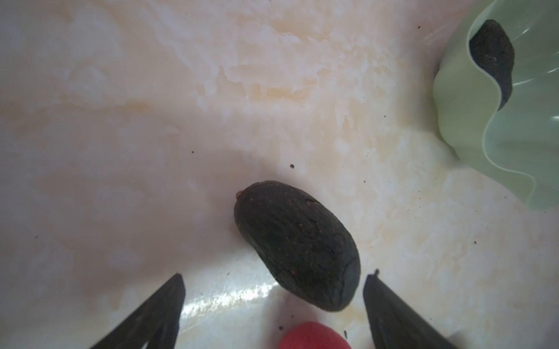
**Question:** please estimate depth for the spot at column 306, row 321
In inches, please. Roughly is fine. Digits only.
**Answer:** 6

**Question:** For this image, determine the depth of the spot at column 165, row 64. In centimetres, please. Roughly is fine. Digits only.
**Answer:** 13

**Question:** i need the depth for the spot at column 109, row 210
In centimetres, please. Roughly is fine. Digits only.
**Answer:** 11

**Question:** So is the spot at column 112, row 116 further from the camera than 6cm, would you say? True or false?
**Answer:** true

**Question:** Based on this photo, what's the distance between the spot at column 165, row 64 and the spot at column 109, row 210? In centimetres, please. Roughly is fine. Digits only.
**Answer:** 9

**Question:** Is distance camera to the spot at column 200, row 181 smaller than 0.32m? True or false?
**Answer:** true

